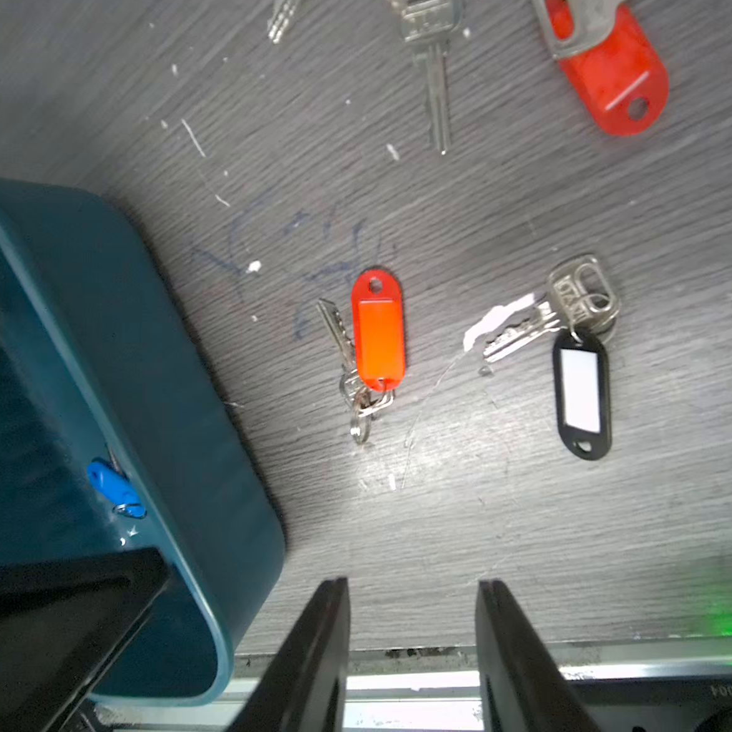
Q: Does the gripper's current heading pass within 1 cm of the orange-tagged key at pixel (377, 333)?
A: no
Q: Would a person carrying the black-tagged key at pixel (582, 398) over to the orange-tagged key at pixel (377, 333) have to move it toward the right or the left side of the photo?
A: left
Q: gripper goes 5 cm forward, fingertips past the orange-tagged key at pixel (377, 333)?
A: no
